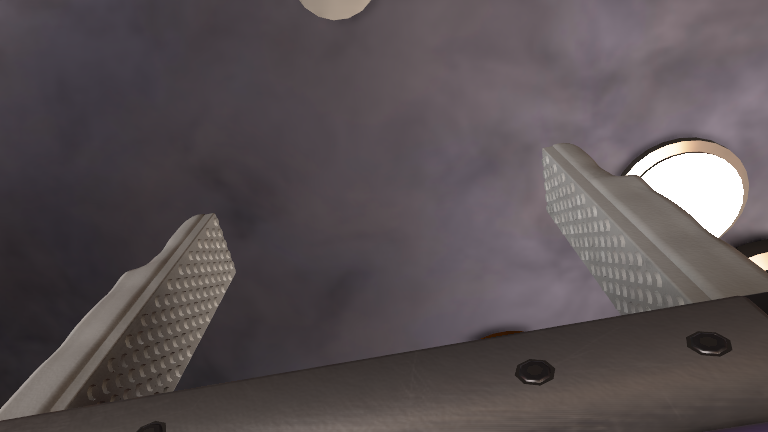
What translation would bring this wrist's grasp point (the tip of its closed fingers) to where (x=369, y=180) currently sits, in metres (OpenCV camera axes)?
(-0.007, -0.019, 0.125)

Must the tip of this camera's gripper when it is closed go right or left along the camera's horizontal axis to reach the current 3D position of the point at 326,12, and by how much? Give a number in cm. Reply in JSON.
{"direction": "left", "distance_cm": 2.8}

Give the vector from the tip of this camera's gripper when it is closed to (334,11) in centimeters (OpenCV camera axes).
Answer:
(-2.4, -10.0, 8.2)

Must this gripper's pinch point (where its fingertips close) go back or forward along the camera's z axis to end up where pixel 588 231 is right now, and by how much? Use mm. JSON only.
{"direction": "back", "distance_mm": 47}

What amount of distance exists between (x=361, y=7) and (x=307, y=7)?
2.7cm

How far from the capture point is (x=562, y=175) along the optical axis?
0.155m

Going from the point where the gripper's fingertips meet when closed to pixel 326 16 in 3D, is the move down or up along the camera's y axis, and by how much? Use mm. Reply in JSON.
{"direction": "up", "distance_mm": 98}

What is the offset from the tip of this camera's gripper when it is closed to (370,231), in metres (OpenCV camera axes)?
(-0.007, 0.010, 0.140)

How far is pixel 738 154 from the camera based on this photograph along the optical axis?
0.289 metres

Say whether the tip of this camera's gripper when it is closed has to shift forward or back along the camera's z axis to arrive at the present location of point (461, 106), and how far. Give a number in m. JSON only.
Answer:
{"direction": "forward", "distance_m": 0.102}

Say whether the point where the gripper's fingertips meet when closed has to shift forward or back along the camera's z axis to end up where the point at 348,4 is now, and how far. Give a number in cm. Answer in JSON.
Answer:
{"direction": "forward", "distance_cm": 8.0}

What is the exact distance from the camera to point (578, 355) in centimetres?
6.8

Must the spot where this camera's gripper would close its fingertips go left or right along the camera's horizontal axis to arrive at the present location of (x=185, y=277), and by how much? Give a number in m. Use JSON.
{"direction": "left", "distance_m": 0.056}

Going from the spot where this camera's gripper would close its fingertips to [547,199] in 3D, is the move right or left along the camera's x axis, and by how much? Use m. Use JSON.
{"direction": "right", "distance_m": 0.055}

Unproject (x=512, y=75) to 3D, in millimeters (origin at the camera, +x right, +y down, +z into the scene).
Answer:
(66, -72, 279)

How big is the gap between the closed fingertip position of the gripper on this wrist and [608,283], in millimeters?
80

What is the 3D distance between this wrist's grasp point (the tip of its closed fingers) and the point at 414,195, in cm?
12.9

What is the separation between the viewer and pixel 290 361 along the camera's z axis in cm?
37.8
